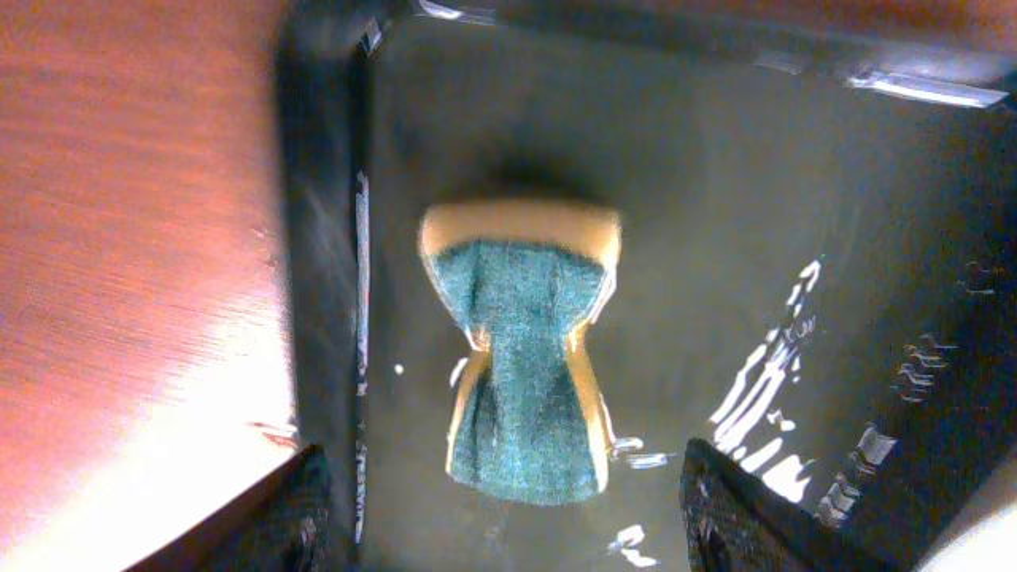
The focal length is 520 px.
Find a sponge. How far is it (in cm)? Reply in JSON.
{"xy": [520, 255], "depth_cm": 14.2}
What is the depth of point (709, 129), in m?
0.137
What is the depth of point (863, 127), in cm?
12.9
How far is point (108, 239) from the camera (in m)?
0.197
